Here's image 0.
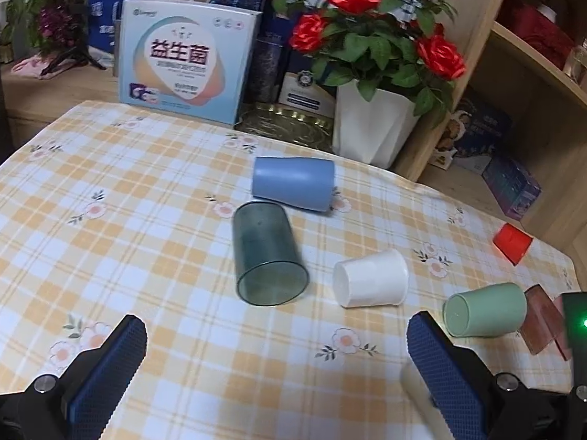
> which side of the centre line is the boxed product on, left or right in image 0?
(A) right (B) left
(B)
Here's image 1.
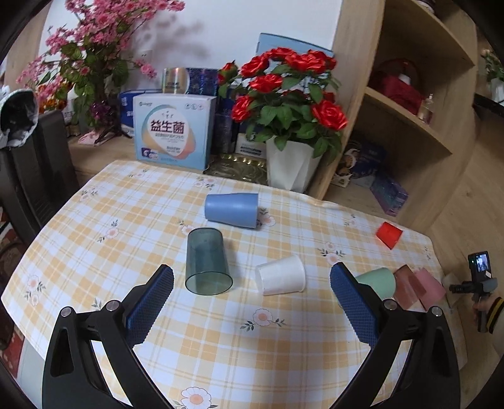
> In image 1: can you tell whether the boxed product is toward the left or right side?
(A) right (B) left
(B)
